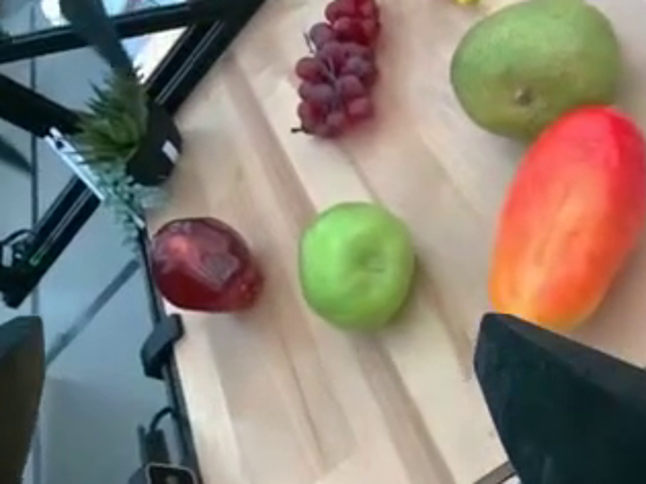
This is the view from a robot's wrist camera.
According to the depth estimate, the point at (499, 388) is 4.2 inches from the camera.
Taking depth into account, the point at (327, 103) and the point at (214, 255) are 5.6 inches apart.
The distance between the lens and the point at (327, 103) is 19.9 inches.
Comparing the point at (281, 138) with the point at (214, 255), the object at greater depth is the point at (281, 138).
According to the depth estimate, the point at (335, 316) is 15.9 inches from the camera.
